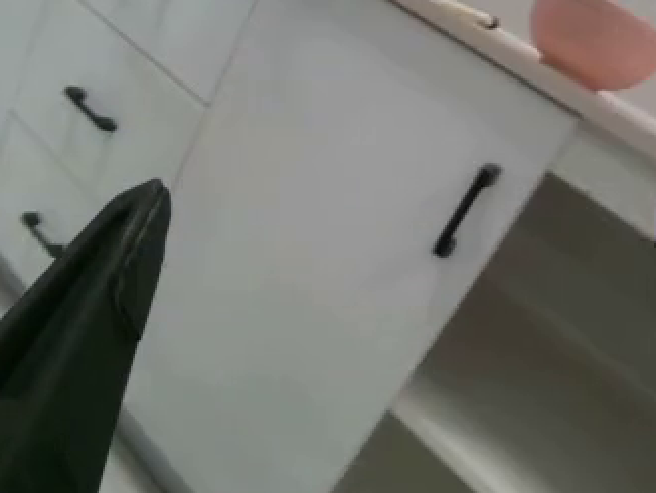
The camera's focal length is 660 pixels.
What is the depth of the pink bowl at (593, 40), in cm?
61.1
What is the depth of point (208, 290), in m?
0.84
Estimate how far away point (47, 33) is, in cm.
101.9
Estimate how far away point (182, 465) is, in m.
0.91
